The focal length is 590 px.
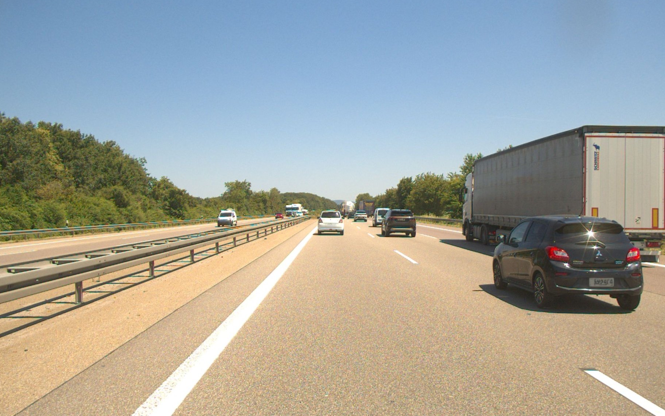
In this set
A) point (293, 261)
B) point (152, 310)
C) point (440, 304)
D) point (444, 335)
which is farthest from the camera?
point (293, 261)

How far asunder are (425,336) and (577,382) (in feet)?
7.38

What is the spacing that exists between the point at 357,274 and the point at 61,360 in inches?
353

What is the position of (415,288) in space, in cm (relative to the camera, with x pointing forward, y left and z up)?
(1183, -166, -154)

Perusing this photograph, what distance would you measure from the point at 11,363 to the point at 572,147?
1659 centimetres

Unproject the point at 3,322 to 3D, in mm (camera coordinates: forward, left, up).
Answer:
(8235, 4521, -1495)

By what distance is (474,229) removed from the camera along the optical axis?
101 feet

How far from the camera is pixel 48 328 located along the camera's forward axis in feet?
25.2

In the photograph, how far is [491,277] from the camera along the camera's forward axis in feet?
45.5

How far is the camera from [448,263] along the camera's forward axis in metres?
17.5

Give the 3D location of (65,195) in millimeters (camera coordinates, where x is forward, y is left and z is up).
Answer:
(70141, 31393, 1418)

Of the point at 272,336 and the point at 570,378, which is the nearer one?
the point at 570,378

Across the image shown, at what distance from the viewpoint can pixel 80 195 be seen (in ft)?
228

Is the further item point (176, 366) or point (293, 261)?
point (293, 261)

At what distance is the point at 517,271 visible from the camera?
36.4 ft

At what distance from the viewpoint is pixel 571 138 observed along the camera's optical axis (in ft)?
60.3

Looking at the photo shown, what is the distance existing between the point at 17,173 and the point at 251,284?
6463cm

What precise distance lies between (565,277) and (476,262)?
9.34 meters

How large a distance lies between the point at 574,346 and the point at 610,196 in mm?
10334

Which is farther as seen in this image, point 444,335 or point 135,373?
point 444,335

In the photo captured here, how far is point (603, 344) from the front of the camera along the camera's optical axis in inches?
273

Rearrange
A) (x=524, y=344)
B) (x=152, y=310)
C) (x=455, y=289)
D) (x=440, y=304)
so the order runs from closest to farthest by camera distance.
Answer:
(x=524, y=344), (x=152, y=310), (x=440, y=304), (x=455, y=289)

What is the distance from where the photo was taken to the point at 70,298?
10.5 metres
